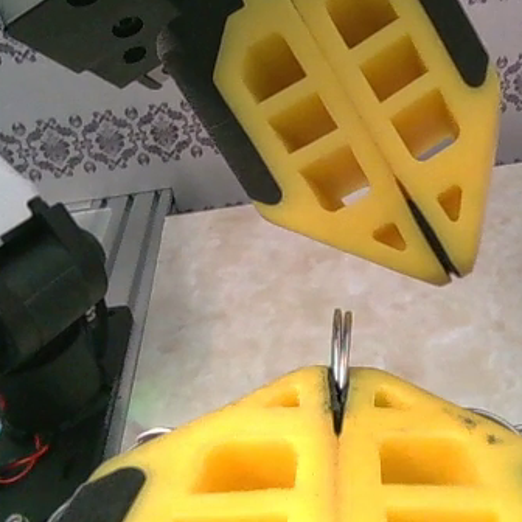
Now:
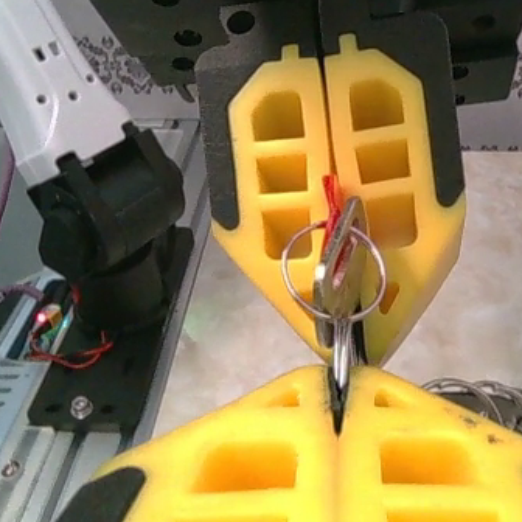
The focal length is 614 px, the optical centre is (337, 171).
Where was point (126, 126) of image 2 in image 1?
[33, 202]
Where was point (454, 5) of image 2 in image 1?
moved
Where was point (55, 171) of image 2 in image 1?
out of view
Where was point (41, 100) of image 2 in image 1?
out of view
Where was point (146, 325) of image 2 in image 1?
[86, 418]
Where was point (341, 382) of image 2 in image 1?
on the gripper
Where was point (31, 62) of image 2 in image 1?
out of view
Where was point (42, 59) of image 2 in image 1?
out of view
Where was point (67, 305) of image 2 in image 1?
out of view
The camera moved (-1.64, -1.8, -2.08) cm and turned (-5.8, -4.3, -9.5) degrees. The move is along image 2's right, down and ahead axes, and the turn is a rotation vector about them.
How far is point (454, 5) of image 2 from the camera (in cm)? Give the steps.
Match in image 1: it moved, so can't triangulate
Depth ≈ 14.9 cm
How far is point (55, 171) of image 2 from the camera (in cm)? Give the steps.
Match in image 1: out of view, so can't triangulate
Depth ≈ 35.5 cm
